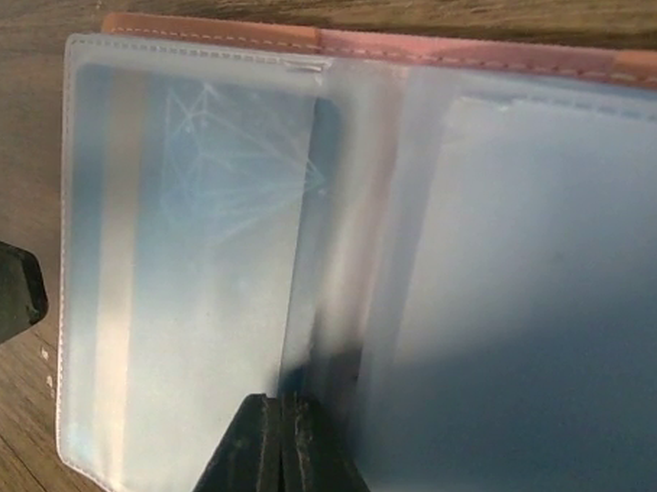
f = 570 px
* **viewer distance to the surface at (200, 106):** 9.2 centimeters
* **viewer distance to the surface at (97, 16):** 12.9 centimeters
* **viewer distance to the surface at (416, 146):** 7.5 centimeters
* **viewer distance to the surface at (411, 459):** 8.3 centimeters
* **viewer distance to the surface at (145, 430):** 11.0 centimeters
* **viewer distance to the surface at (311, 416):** 8.4 centimeters
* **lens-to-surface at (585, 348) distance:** 6.6 centimeters
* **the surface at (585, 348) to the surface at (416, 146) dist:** 3.1 centimeters
